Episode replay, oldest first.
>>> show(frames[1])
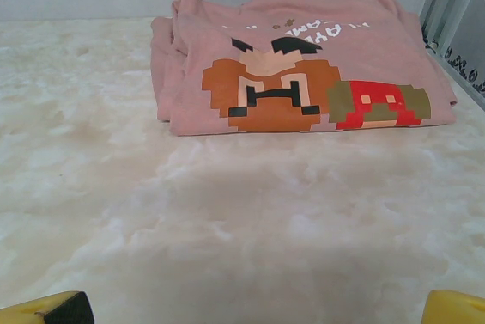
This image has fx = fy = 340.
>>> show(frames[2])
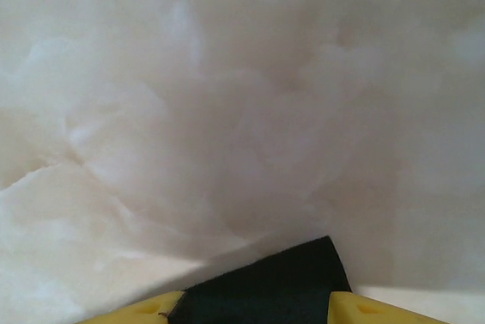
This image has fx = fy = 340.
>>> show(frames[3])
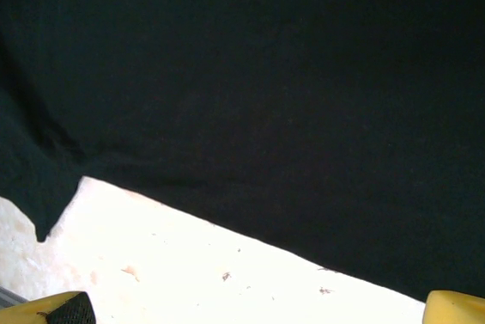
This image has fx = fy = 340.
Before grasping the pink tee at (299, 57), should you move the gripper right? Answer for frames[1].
yes
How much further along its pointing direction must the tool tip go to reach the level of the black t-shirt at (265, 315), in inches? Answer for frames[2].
Looks like 0.3 in.
